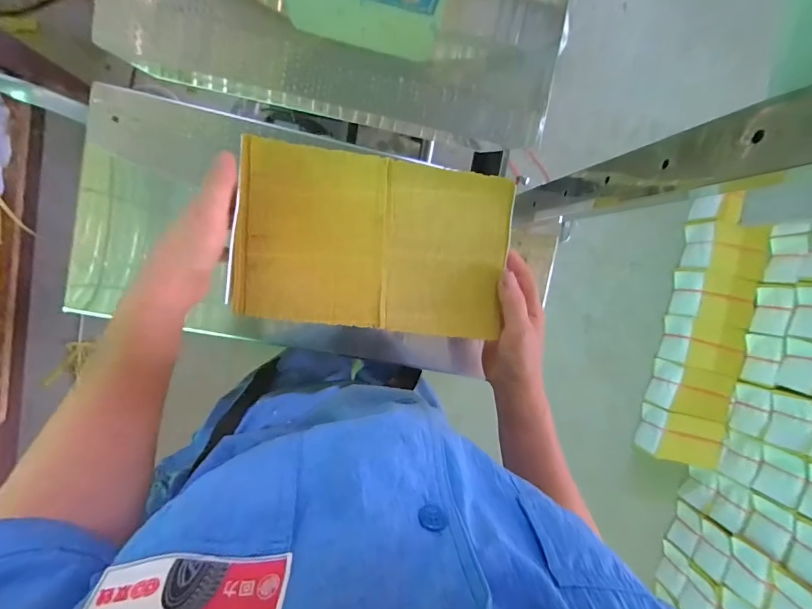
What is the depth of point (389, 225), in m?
0.38
